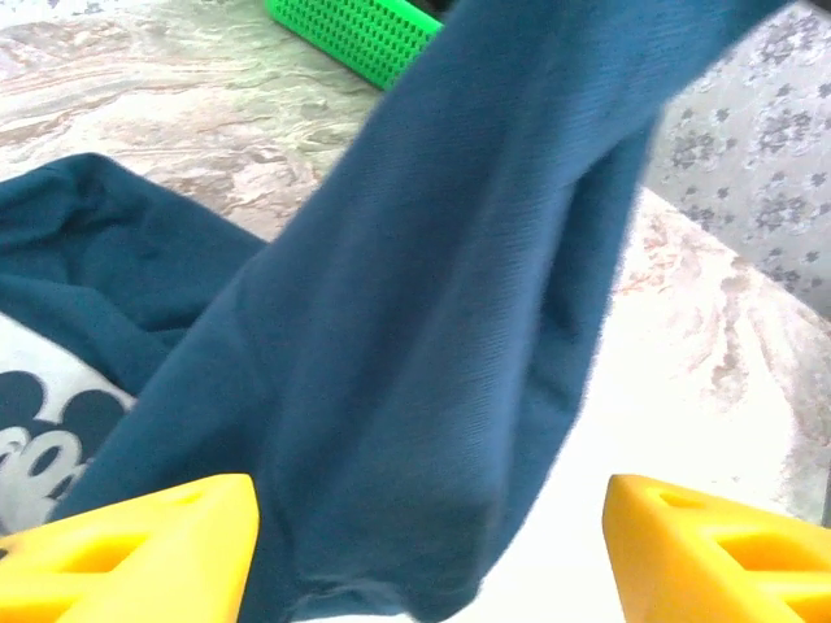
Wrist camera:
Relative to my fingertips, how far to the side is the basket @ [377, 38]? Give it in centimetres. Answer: From here, 4.5 cm to the left.
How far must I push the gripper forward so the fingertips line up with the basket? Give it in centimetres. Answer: The basket is 43.4 cm ahead.
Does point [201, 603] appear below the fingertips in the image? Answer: Yes.
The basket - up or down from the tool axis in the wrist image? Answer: Up.
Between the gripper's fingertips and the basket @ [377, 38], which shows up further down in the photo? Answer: The gripper's fingertips are further down in the photo.
